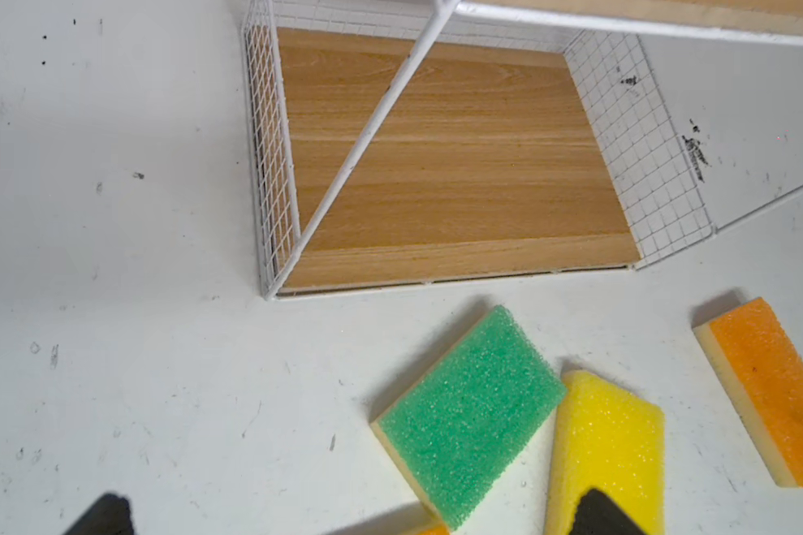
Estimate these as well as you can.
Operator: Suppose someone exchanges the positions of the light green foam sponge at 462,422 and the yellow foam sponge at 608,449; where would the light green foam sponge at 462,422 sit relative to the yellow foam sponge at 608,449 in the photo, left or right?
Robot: Right
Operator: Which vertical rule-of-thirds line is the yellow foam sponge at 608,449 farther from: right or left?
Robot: Left
